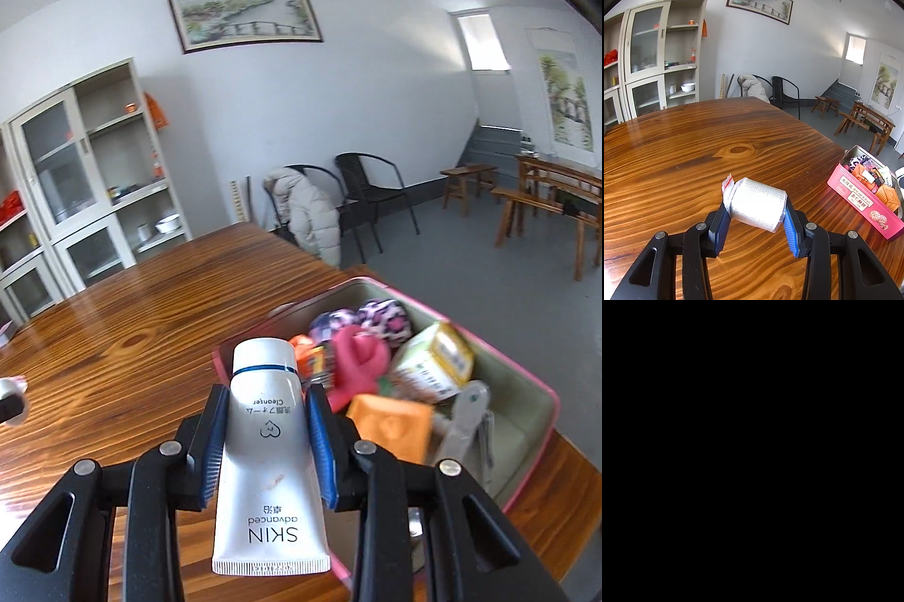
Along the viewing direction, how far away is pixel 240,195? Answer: 1.99 m
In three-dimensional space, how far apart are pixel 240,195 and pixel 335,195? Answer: 0.87 m
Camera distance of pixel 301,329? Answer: 0.31 m
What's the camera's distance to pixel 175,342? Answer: 0.38 m
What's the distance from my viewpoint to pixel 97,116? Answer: 1.26 m
